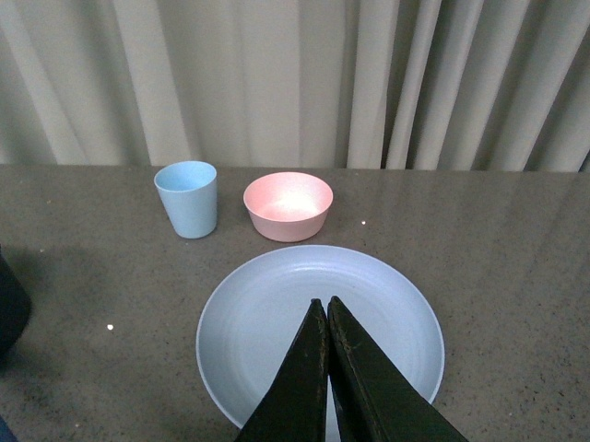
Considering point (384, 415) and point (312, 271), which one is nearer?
point (384, 415)

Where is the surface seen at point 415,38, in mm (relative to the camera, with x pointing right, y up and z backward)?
(174, 272, -528)

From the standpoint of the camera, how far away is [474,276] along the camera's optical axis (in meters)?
0.440

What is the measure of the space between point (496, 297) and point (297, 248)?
0.763 feet

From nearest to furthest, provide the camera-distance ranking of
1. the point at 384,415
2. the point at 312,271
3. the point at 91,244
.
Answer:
1. the point at 384,415
2. the point at 312,271
3. the point at 91,244

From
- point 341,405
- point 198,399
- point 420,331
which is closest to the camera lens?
point 341,405

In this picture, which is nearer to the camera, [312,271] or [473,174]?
[312,271]

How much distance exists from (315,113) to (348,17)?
14.7cm

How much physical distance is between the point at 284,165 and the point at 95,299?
0.375m

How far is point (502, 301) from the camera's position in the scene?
0.407m

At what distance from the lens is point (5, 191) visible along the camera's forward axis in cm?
59.6

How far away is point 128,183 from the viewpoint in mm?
621

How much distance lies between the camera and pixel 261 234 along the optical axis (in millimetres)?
502

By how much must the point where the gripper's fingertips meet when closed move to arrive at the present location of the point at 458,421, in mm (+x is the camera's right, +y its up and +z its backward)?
(126, -139, -198)

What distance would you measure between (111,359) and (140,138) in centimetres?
43.1

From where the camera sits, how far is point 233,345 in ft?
1.140

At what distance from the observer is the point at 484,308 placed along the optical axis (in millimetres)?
398

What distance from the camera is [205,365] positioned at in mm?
313

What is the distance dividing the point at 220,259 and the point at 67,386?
0.204m

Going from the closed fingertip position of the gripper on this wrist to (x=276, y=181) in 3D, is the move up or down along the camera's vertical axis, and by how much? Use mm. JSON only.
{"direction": "up", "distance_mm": 87}

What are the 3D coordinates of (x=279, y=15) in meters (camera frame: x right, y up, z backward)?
(-0.022, 0.295, -0.510)

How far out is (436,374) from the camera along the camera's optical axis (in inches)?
11.93

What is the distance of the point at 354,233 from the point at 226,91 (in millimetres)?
313

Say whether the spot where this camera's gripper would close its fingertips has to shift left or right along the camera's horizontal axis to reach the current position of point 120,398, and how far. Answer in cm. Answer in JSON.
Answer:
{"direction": "left", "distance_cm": 15.9}

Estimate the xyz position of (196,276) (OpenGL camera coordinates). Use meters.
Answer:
(-0.117, -0.061, -0.437)

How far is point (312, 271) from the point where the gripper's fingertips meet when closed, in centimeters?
32.8

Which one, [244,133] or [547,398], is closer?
[547,398]
